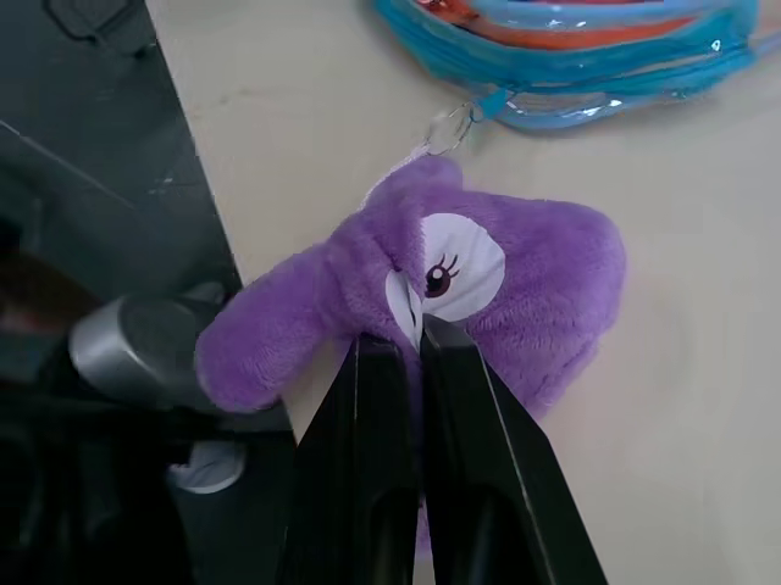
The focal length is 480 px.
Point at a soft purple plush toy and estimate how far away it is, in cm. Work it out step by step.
Location: (521, 271)
Endpoints: (255, 281), (620, 289)
Apparent span = √((620 - 255)² + (289 - 281)²) = 365 px
Real span ≈ 8.3 cm
Distance = focal length · real span / apparent span = 480 · 8.3 / 365 = 10.9 cm
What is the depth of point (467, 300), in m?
0.104
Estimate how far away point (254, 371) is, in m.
0.103
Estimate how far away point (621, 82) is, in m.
0.151
